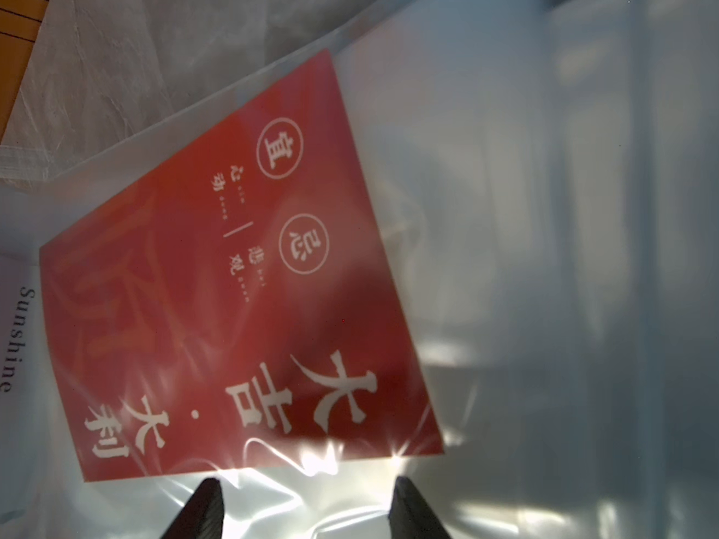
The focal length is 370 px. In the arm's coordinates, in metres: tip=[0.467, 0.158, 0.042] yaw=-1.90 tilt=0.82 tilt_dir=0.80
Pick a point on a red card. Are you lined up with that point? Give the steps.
Red card: at (234, 349)
Where the gripper would land if it went straight down: (353, 465)
Gap right in the image ~ -0.041 m
Gap up in the image ~ 0.027 m
Image right, in the arm's axes = (cos(yaw), sin(yaw)) = (cos(-1.90), sin(-1.90)) = (-0.323, -0.946)
Image up, in the arm's axes = (-sin(yaw), cos(yaw)) = (0.946, -0.323)
Move = gap right * image right + gap up * image up = -0.041 * (-0.323, -0.946) + 0.027 * (0.946, -0.323) = (0.039, 0.030) m
Target = tip + move = (0.467, 0.158) + (0.039, 0.030) = (0.506, 0.188) m
Length of the move = sqrt(0.039**2 + 0.030**2) = 0.049 m
Lined up (within 0.02 m)? 0.049 >= 0.02, so no
